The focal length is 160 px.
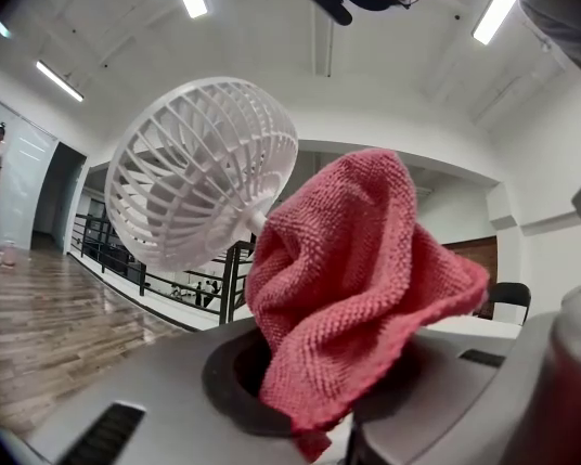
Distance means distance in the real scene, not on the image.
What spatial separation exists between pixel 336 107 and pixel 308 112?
1.145 feet

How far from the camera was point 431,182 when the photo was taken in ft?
10.076

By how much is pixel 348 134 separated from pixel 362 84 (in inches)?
40.28

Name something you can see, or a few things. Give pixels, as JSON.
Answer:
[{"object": "cloth", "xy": [350, 273]}]

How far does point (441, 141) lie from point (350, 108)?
1227 mm

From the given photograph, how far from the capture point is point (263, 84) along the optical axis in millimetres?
1804

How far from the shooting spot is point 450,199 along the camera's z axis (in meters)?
2.460

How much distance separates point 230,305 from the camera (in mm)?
1588

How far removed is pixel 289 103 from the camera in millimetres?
1706

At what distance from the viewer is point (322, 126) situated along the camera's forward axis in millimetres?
1588

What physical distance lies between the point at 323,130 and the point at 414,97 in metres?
1.555

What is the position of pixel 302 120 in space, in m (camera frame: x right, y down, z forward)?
(0.123, -1.275, 1.636)

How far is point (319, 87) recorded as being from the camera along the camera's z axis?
1.686 metres

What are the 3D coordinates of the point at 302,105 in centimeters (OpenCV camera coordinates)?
(12.5, -154.6, 167.8)

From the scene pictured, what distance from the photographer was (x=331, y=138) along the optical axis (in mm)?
1541
